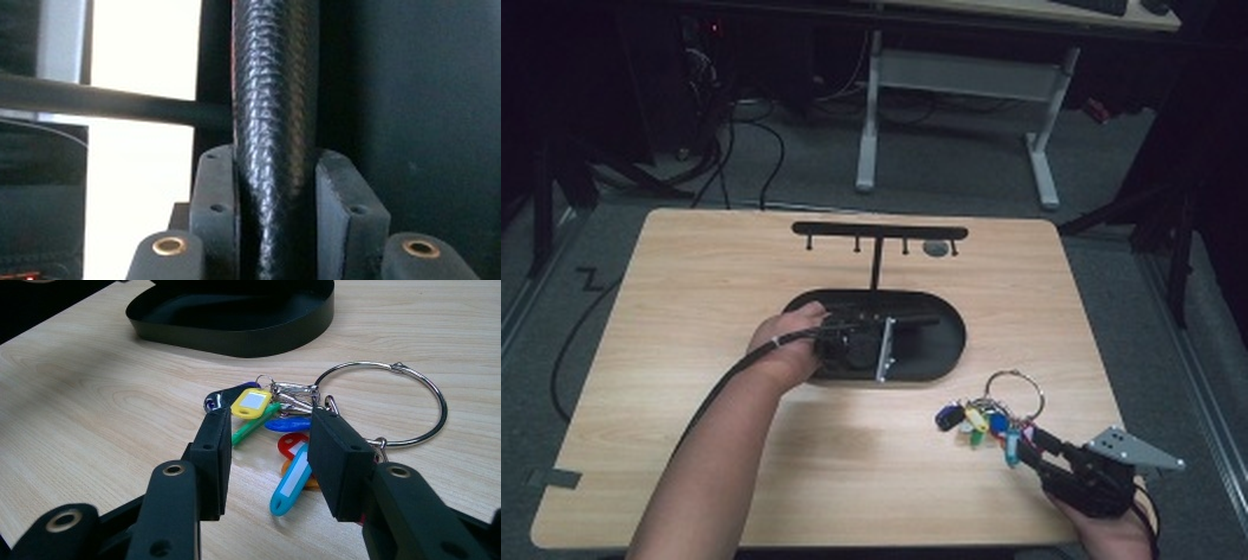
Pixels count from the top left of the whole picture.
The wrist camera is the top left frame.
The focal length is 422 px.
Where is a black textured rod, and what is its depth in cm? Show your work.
Pixel: (275, 72)
Edges: (235, 158), (314, 158)
Apparent size = 314 - 235 = 79 px
Physical size ≈ 1.9 cm
Distance = focal length × physical size / apparent size = 422 × 1.9 / 79 = 10.1 cm
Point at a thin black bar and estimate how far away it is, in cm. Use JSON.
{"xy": [12, 93], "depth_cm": 13.9}
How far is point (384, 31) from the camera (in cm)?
16.1
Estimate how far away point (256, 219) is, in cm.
9.4
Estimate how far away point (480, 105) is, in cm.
13.4
